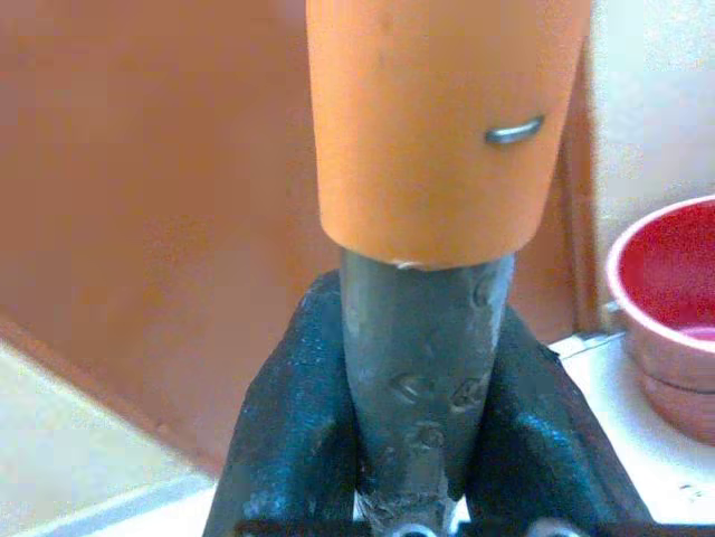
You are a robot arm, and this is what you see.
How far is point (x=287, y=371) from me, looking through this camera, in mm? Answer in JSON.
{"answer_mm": 62}

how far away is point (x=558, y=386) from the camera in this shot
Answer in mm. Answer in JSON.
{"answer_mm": 63}

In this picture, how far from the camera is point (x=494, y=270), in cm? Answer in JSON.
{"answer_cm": 5.5}

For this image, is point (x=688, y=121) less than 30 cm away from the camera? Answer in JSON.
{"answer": false}

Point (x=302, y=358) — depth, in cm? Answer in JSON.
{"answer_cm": 6.4}

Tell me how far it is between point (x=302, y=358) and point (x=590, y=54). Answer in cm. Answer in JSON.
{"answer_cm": 57.4}

